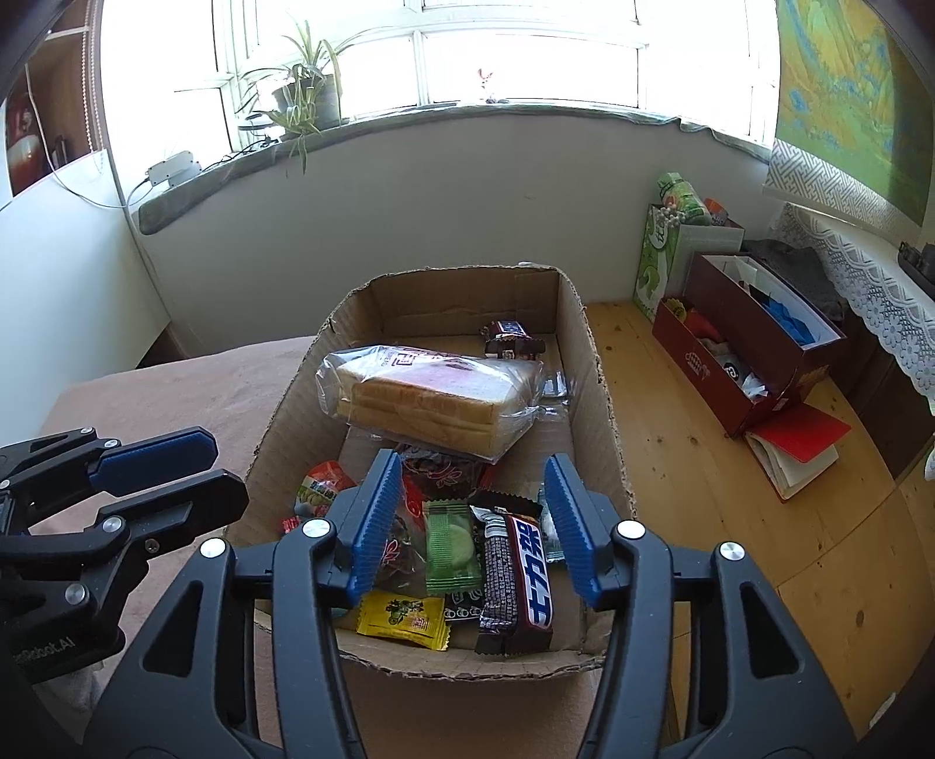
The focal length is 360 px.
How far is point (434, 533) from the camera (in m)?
0.155
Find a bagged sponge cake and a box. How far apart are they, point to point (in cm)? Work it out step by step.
Bagged sponge cake: at (459, 404), depth: about 16.9 cm
Box: at (667, 254), depth: about 61.1 cm
Offset across the image: about 46.5 cm
Depth offset = 61.1 - 16.9 = 44.2 cm
Distance = sqrt(offset across the image^2 + depth offset^2) = sqrt(46.5^2 + 44.2^2) = 64.2 cm
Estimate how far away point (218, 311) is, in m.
0.703
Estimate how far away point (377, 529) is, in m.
0.087
